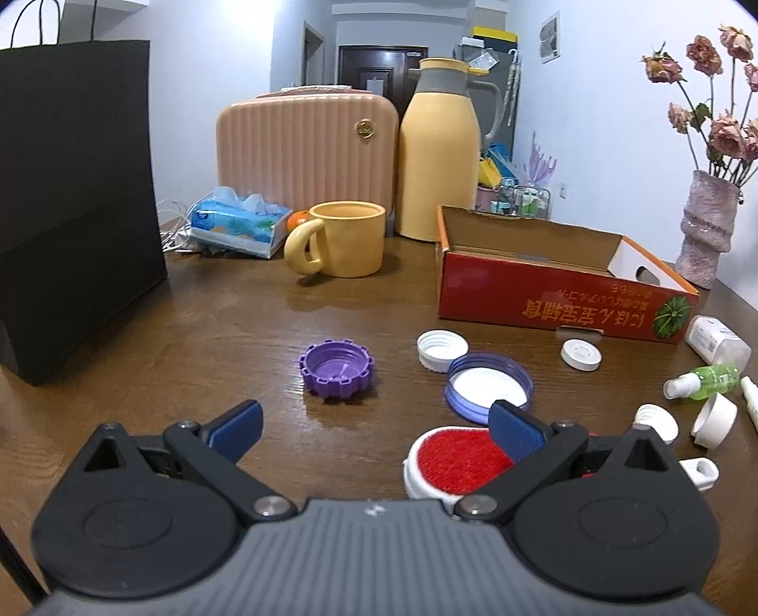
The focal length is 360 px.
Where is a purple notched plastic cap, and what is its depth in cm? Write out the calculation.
Pixel: (335, 368)
Endpoints: (300, 368), (373, 370)
Size in pixels = sqrt((373 - 300)^2 + (370 - 368)^2) = 73 px
Actual size ≈ 5.3 cm
Distance from the camera = focal length * actual size / size in pixels = 360 * 5.3 / 73 = 26.1 cm
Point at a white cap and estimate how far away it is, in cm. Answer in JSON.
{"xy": [577, 354], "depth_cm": 29.5}
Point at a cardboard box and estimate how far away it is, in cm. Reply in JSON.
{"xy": [503, 270], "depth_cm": 32.0}
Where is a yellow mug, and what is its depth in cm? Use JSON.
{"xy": [343, 236], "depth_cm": 41.1}
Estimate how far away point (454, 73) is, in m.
0.46
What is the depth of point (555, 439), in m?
0.09
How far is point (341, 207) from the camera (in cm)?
47.6
